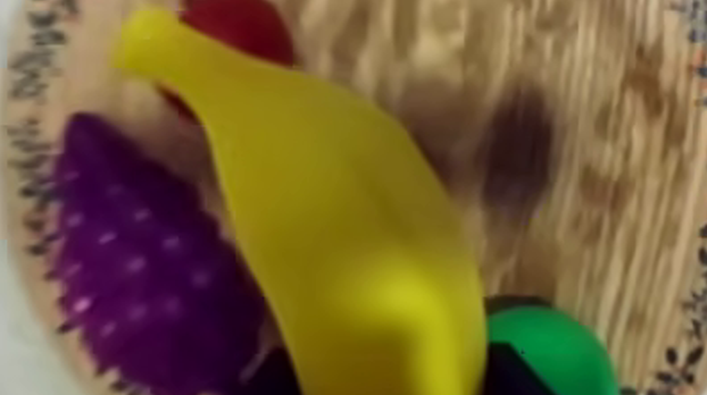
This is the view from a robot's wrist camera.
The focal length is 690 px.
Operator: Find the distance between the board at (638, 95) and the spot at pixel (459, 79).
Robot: Approximately 70 millimeters.
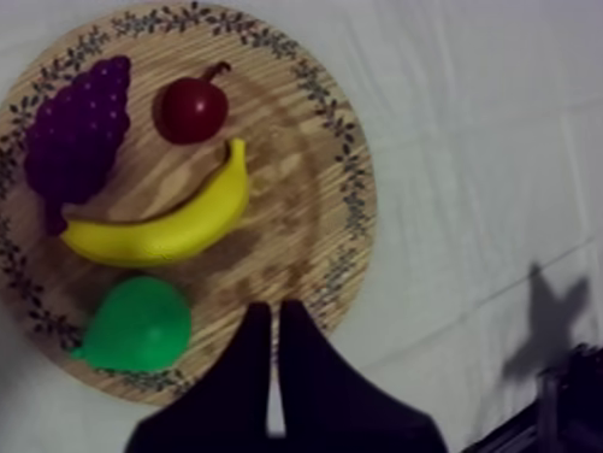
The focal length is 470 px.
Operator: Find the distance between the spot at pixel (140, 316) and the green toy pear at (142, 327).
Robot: Approximately 7 millimeters.
